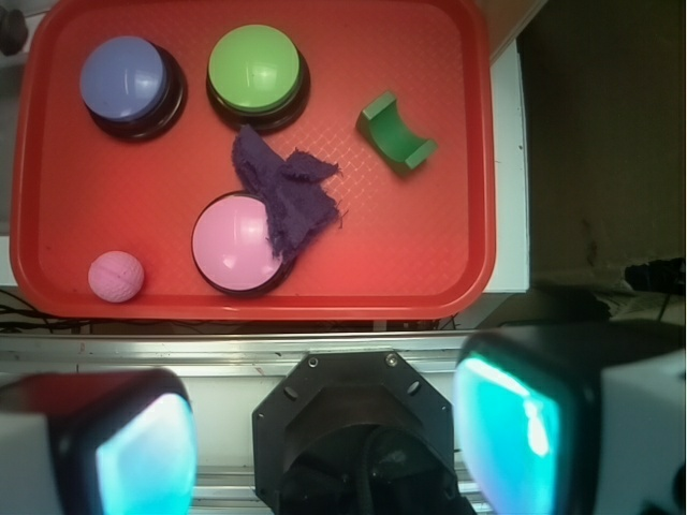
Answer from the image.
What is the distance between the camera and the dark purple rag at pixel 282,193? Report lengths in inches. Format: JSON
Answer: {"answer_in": 10.1}
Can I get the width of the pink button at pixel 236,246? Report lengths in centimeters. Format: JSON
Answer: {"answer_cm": 5.9}
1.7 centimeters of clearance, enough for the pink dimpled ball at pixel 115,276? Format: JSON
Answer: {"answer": false}
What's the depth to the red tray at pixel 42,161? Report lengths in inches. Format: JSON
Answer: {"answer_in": 11.3}
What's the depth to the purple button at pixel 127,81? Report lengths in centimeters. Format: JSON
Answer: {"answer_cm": 26.0}
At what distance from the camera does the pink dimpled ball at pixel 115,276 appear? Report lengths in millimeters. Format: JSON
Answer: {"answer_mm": 265}
